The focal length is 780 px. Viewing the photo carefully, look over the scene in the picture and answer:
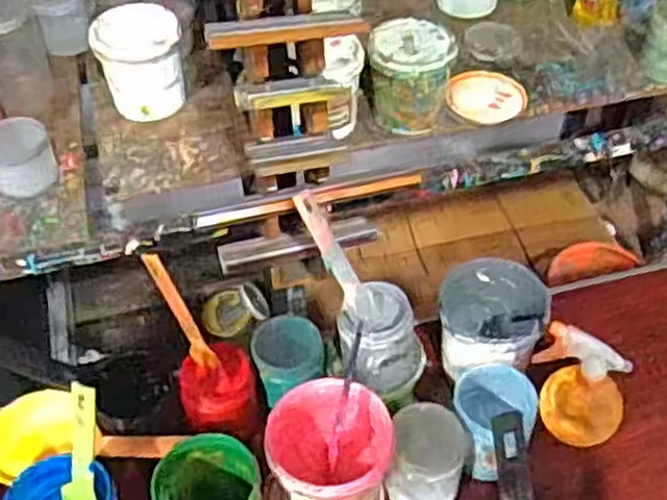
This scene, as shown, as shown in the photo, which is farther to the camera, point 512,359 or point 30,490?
point 512,359

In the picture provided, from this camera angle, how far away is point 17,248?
3.375ft

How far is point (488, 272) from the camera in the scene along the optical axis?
946 millimetres

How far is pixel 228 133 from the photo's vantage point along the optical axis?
1176 millimetres

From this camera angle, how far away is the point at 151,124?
46.83 inches

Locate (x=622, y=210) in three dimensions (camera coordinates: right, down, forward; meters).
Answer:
(0.728, -0.098, 1.924)

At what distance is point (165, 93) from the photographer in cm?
116.8

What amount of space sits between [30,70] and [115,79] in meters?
0.188

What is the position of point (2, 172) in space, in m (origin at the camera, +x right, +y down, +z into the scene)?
(-0.454, -0.107, 1.089)

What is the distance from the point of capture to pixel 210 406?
2.831ft

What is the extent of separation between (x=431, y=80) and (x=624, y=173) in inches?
40.28

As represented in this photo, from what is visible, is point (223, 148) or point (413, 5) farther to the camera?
point (413, 5)

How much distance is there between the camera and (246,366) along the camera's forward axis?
0.894 metres

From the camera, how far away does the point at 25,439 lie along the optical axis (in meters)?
0.855

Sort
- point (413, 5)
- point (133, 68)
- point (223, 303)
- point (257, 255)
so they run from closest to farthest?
point (257, 255) < point (133, 68) < point (413, 5) < point (223, 303)

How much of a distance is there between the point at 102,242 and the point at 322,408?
0.412 metres

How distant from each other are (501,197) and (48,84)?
44.94 inches

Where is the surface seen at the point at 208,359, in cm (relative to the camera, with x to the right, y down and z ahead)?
(-13.9, 12.3, 87.9)

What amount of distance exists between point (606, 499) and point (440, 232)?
1.066 m

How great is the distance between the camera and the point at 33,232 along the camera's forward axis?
1.036 meters

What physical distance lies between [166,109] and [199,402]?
0.512 metres

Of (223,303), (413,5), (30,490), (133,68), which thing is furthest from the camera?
(223,303)

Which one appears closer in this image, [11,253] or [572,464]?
[572,464]
